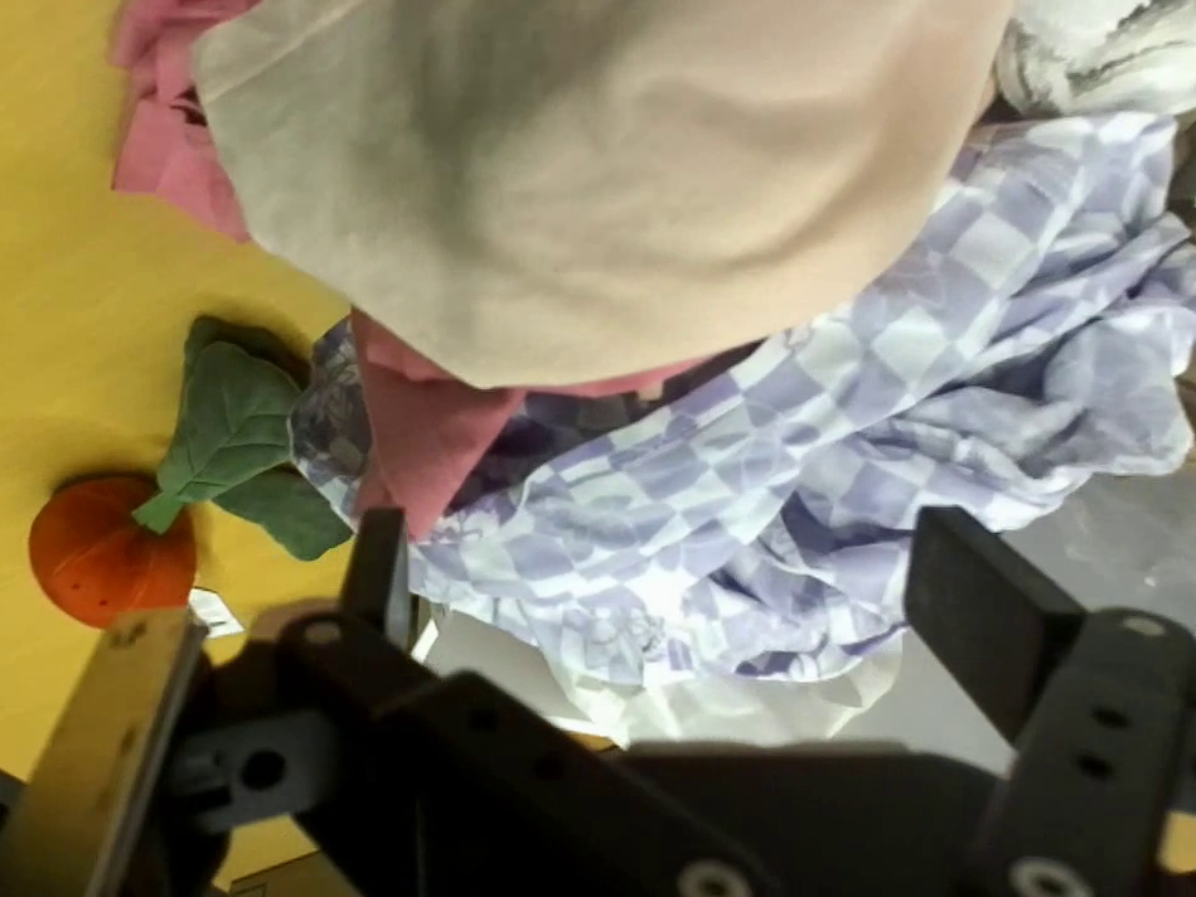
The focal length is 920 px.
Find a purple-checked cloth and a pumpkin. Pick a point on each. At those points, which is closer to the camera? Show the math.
Purple-checked cloth: pixel (669, 539), depth ≈ 24.5 cm
Pumpkin: pixel (115, 567), depth ≈ 44.6 cm
Depths: 24.5 < 44.6
Closer to the camera: purple-checked cloth
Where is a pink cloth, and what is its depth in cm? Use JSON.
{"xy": [165, 168], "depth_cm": 36.6}
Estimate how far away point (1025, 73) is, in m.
0.241
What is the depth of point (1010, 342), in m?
0.255
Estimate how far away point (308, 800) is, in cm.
10.9
